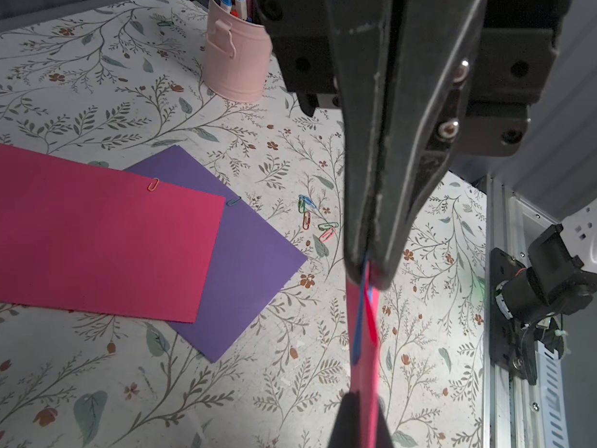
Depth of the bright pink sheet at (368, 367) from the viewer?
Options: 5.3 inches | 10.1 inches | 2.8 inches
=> 2.8 inches
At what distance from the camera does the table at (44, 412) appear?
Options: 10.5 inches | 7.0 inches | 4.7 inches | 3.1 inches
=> 10.5 inches
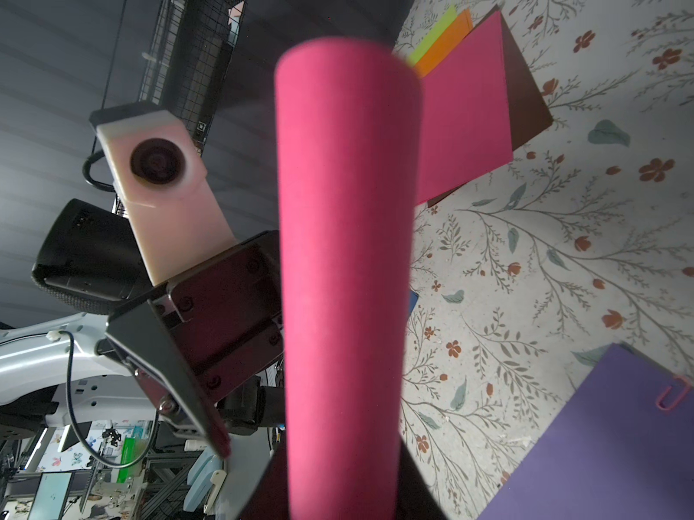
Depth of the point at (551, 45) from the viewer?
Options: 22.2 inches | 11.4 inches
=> 11.4 inches
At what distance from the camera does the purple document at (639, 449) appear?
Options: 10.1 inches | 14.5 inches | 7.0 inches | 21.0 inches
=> 7.0 inches
